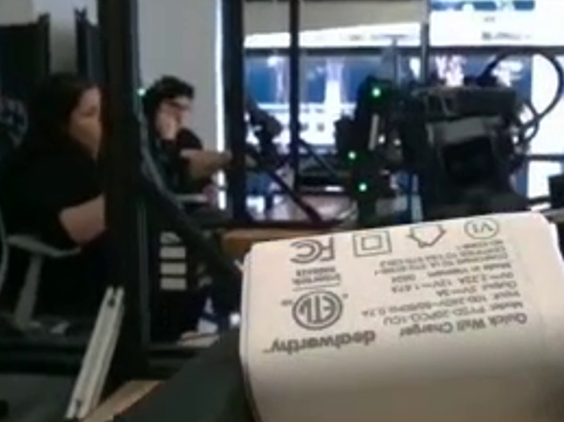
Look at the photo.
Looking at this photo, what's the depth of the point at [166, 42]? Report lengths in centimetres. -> 385.7 centimetres
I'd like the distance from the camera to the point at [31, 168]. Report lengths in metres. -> 2.310 metres
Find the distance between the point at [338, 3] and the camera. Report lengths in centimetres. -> 424.0 centimetres
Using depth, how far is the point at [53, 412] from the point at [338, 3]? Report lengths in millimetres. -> 3826 millimetres
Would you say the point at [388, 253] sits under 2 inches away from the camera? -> no
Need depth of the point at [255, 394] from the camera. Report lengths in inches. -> 3.6 inches
